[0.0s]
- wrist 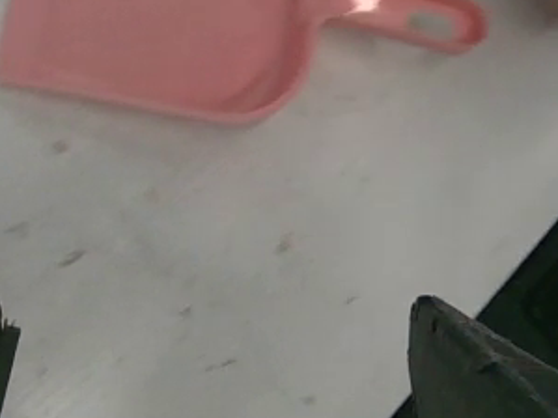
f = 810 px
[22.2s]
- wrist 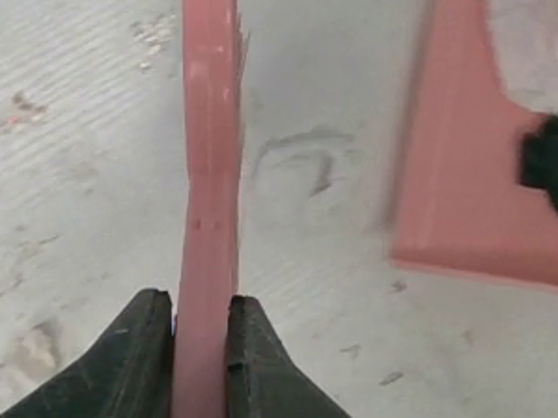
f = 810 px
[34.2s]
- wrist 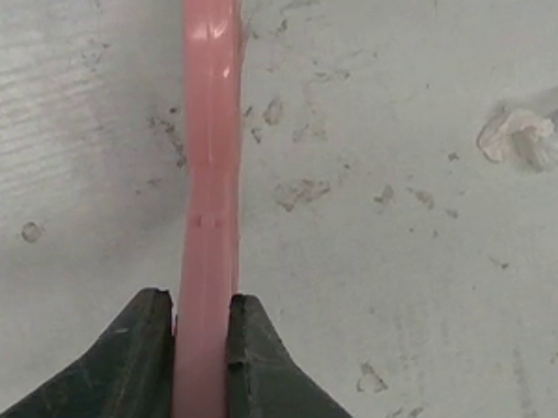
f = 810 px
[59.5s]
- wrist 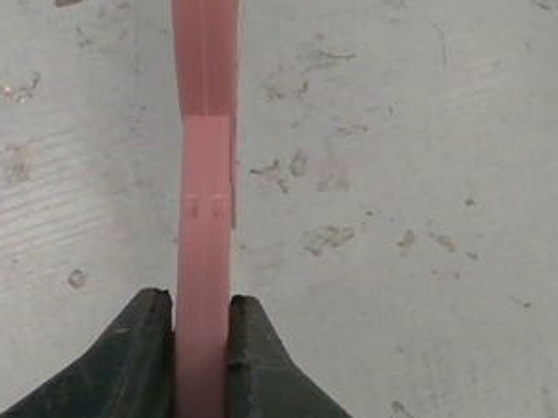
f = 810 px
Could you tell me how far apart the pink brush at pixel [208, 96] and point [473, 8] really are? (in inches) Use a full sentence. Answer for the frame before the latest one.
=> Taking depth into account, the pink brush at pixel [208, 96] and point [473, 8] are 8.2 inches apart.
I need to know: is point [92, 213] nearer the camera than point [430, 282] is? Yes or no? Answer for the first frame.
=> yes
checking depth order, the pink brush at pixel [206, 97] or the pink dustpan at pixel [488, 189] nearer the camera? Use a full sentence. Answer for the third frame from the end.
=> The nearer to the camera, of the pink brush at pixel [206, 97] and the pink dustpan at pixel [488, 189], is the pink brush.
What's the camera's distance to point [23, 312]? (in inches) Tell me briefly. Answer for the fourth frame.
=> Point [23, 312] is at a depth of 11.9 inches.
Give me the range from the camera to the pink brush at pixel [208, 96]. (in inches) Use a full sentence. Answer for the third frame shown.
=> The camera sees the pink brush at pixel [208, 96] at a depth of 6.0 inches.
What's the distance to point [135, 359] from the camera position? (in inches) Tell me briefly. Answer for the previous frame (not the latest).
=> Point [135, 359] appears at a camera distance of 4.1 inches.
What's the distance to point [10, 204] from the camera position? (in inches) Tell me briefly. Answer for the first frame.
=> The z-distance from the camera to point [10, 204] is 12.2 inches.
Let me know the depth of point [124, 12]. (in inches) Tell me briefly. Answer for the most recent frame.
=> Along the camera's viewing axis, point [124, 12] is 12.7 inches out.
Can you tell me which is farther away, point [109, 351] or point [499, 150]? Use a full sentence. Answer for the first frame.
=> Checking point [109, 351] against point [499, 150], the farther from the camera turns out to be point [499, 150].
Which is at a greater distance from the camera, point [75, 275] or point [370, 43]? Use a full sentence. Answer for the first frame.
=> Of point [75, 275] and point [370, 43], the one sitting further away is point [370, 43].
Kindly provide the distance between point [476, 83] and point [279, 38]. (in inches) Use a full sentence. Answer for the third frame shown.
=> The direct distance between point [476, 83] and point [279, 38] works out to 3.3 inches.
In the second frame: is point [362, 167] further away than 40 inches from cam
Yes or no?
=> no
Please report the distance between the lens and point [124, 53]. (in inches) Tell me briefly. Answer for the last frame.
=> The distance between the lens and point [124, 53] is 12.6 inches.
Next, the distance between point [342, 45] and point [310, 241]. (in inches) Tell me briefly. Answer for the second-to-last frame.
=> Point [342, 45] and point [310, 241] sit about 3.0 inches from each other.
